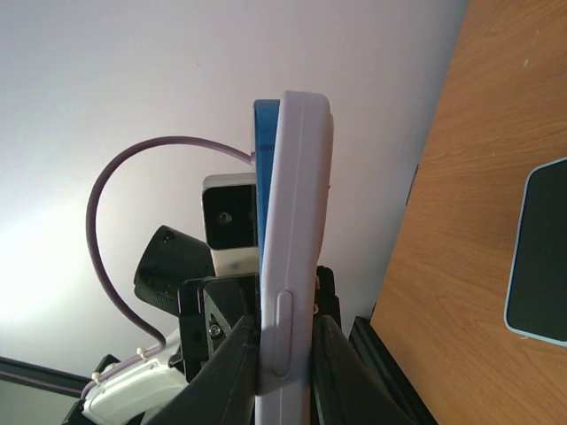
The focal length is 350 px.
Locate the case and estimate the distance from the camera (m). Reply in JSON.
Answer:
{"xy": [297, 221], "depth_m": 0.075}

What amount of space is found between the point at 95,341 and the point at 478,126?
0.818 metres

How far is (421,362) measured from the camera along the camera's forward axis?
436 millimetres

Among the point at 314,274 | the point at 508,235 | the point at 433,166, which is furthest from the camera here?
the point at 433,166

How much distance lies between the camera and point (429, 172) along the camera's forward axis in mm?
568

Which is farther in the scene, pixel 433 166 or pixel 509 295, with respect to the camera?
pixel 433 166

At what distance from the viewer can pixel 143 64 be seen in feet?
2.186

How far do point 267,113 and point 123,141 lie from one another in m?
0.679

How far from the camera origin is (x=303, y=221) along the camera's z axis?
75 millimetres

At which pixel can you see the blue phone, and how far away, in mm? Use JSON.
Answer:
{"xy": [267, 150], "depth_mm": 86}

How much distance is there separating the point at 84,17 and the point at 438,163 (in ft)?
2.288

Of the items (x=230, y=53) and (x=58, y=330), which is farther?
(x=58, y=330)

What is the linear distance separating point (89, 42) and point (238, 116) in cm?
31.7

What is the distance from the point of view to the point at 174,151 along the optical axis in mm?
683

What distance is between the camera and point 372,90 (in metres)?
0.684

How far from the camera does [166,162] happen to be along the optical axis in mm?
685

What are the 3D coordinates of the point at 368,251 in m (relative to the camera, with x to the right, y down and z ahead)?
(0.177, 0.085, 0.716)

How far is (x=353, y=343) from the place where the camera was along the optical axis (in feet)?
2.306

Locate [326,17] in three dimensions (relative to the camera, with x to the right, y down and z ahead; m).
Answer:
(0.084, -0.377, 0.670)
